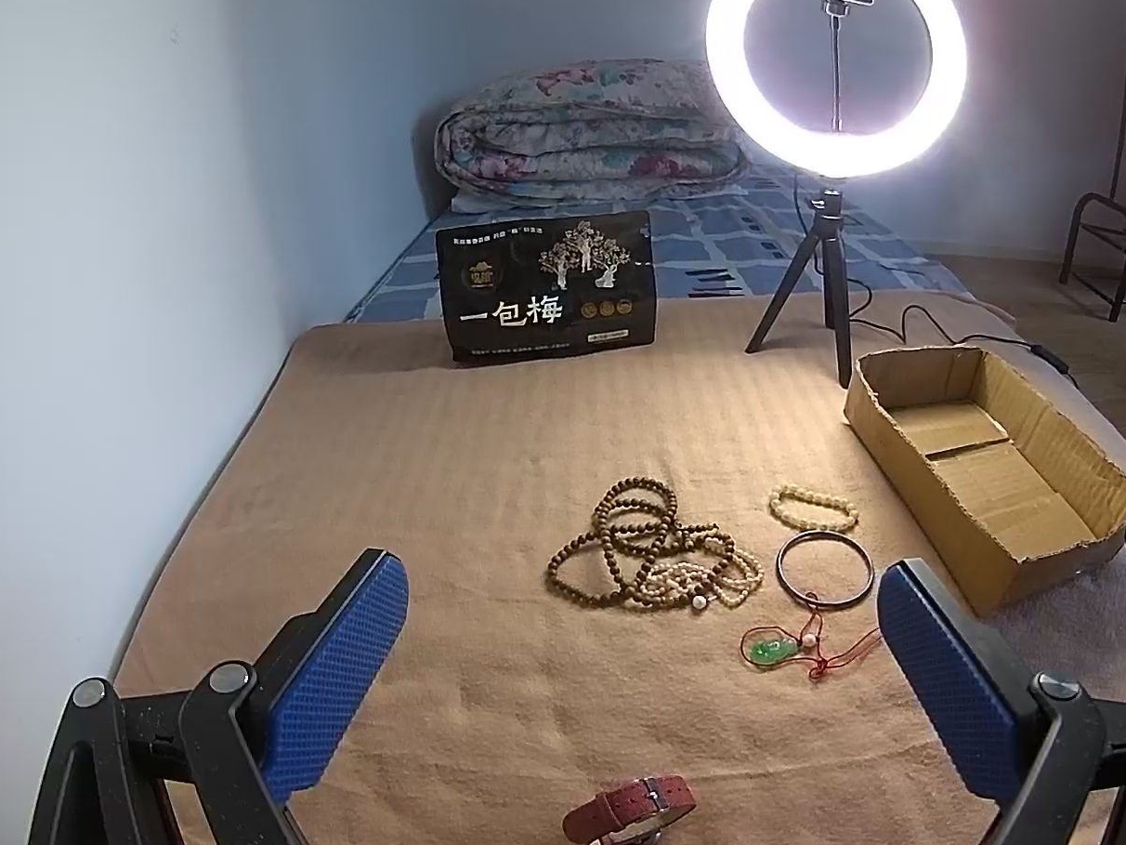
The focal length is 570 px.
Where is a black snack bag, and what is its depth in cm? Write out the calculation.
Position in the image: (545, 288)
Opposite edges: (438, 298), (655, 278)
Size in the image = sqrt((655 - 438)^2 + (298 - 278)^2) = 218 px
Physical size: about 24.0 cm
Depth = focal length * physical size / size in the image = 570 * 24.0 / 218 = 62.8 cm
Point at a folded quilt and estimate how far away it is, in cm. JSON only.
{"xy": [578, 130], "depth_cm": 117.1}
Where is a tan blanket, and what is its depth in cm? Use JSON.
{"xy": [467, 460], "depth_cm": 49.0}
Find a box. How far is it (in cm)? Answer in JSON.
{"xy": [1061, 450], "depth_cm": 40.7}
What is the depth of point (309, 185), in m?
0.685
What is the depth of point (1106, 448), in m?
0.467
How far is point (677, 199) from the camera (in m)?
1.270
